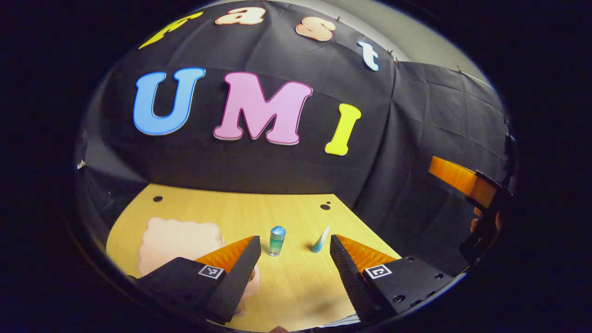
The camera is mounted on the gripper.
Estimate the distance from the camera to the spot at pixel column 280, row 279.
Roughly 300 millimetres from the viewpoint.

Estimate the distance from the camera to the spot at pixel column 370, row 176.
Roughly 897 millimetres from the viewpoint.

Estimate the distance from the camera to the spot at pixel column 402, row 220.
Roughly 701 millimetres from the viewpoint.

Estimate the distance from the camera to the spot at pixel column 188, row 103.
Roughly 400 millimetres from the viewpoint.

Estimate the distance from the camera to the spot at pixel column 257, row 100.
Roughly 501 millimetres from the viewpoint.

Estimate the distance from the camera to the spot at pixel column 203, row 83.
Roughly 390 millimetres from the viewpoint.

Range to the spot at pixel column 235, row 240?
Looks like 418 millimetres.

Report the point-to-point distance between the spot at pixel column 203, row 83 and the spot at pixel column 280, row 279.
Approximately 785 millimetres.

